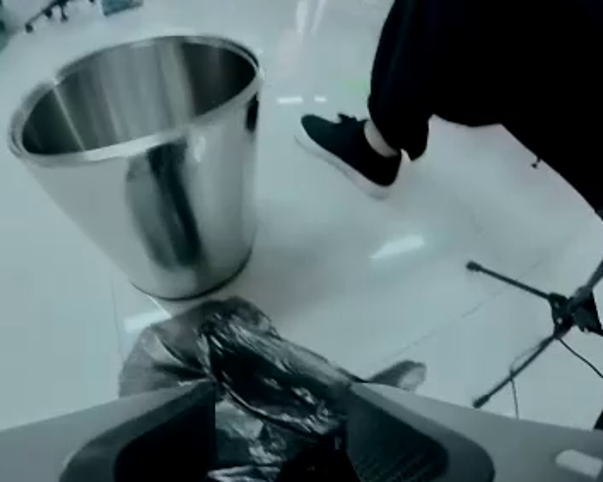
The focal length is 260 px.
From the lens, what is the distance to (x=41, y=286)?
0.334 m

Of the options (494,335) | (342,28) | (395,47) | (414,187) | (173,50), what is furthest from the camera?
(342,28)

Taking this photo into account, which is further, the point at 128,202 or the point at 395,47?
the point at 395,47

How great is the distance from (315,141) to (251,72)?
0.380m

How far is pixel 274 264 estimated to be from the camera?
1.507ft

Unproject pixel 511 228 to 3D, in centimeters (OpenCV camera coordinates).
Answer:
(63.2, -4.9, 67.3)

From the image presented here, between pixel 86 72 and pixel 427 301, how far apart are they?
656 mm

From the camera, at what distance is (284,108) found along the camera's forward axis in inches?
28.45

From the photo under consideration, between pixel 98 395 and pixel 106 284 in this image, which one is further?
pixel 106 284

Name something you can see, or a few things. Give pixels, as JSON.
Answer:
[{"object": "crumpled black trash bag", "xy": [258, 378]}]

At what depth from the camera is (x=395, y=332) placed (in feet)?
1.438

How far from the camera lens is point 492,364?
44.3 centimetres

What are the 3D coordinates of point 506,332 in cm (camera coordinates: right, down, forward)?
(47.2, 19.7, 48.9)

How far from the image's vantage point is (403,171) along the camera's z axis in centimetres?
67.6

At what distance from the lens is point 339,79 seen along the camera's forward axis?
89.5 centimetres

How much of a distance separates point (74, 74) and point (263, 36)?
1.120 metres

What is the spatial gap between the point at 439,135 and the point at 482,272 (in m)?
0.522

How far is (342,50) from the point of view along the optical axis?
108.2cm
